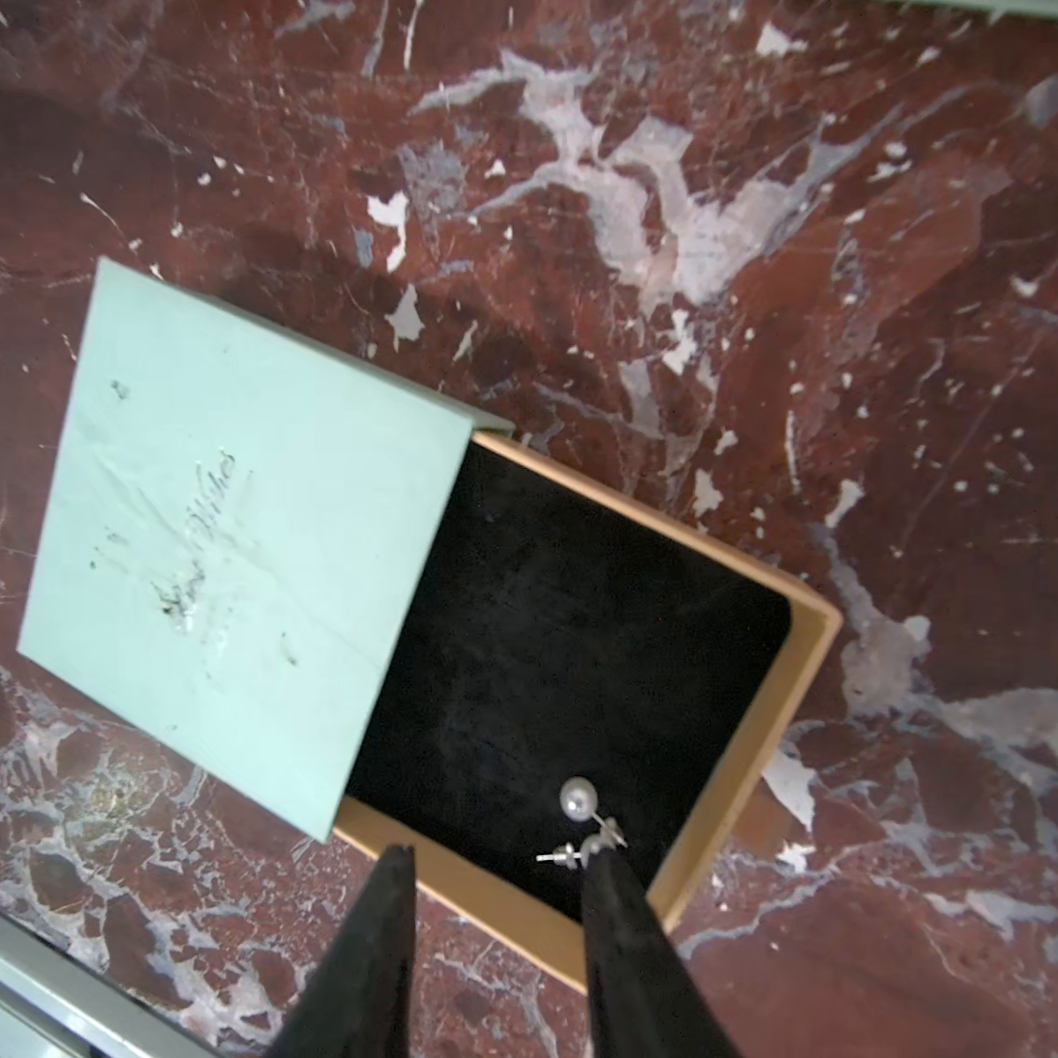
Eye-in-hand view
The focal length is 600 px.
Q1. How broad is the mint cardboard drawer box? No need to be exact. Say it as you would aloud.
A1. Ninety-three millimetres

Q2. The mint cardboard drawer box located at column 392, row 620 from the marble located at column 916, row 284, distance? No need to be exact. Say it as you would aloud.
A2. One hundred twenty-four millimetres

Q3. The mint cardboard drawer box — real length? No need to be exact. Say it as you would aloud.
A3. One hundred sixty-one millimetres

